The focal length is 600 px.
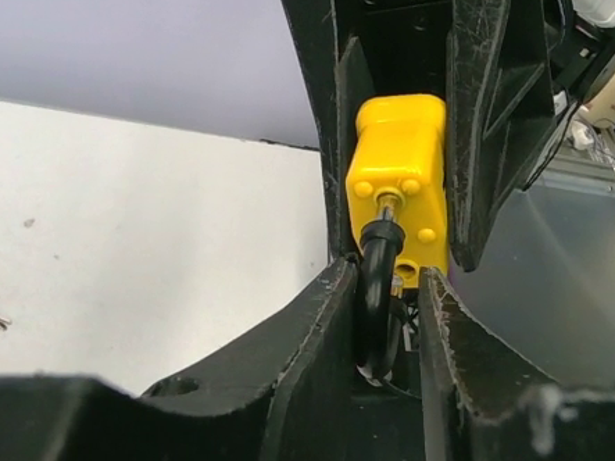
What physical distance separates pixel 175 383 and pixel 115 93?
80.4 cm

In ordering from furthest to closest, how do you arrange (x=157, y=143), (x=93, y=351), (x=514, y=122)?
1. (x=157, y=143)
2. (x=93, y=351)
3. (x=514, y=122)

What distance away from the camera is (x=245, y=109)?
839 millimetres

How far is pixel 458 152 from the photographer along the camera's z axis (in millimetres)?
161

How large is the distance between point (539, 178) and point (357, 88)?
2.601 ft

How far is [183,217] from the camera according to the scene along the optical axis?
719 mm

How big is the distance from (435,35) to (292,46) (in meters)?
0.592

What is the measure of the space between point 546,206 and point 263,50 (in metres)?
0.463

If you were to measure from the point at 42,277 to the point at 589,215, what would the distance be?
0.727 metres

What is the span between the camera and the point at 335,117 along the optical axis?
7.13 inches

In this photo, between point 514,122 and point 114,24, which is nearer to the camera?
point 514,122

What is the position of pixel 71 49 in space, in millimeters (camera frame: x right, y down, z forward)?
(-284, -223, 779)

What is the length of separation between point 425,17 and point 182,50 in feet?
2.069

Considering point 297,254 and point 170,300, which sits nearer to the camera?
point 170,300

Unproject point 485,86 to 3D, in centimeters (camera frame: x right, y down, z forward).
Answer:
(4.9, -4.0, 16.0)

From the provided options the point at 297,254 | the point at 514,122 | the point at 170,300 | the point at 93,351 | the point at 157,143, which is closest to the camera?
the point at 514,122

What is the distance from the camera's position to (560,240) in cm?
81.8

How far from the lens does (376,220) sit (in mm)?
147

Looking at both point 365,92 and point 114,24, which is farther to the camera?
point 114,24

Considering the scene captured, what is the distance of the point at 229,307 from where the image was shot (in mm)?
653

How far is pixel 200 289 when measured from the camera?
66.0 centimetres

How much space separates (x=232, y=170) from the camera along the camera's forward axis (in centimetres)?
78.2

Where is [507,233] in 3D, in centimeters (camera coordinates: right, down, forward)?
(27.8, 0.5, 80.4)
